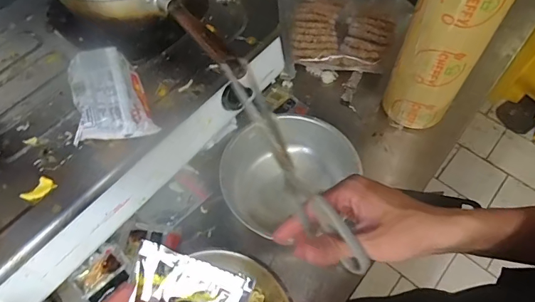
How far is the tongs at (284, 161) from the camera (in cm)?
34.2
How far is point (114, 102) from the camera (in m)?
0.497
